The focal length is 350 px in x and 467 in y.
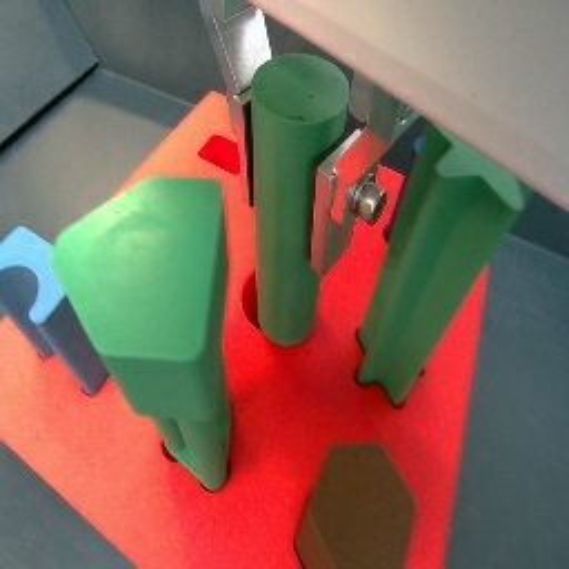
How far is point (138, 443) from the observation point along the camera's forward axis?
158mm

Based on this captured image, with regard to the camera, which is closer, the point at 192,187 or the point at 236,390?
the point at 192,187

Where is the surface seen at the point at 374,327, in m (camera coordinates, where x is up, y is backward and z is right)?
(-0.016, -0.169, 0.047)

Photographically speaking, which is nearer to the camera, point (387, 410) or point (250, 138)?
point (250, 138)

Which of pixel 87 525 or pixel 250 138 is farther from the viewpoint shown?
pixel 87 525

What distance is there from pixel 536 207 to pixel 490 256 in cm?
23.1

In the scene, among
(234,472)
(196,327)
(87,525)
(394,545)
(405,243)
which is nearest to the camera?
(196,327)

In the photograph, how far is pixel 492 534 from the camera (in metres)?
0.192

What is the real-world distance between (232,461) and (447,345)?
12.2 cm

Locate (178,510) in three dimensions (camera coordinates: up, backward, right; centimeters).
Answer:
(-7.2, -14.6, -4.2)

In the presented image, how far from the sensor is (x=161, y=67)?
0.352m

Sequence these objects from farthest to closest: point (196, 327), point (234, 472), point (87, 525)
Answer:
point (87, 525) → point (234, 472) → point (196, 327)

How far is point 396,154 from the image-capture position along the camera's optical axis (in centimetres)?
30.7

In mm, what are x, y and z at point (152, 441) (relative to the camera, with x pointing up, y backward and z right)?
(-54, -159, -58)

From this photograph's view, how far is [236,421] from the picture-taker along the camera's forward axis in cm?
16.5

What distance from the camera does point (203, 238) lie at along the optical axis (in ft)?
0.265

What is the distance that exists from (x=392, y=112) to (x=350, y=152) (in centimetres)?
1.7

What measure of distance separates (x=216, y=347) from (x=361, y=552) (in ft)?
0.199

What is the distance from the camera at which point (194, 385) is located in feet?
0.245

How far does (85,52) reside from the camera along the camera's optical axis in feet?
1.245

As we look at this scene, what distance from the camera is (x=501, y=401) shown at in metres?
0.228

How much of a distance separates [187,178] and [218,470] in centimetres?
9.0

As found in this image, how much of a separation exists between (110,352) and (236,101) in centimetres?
9.2
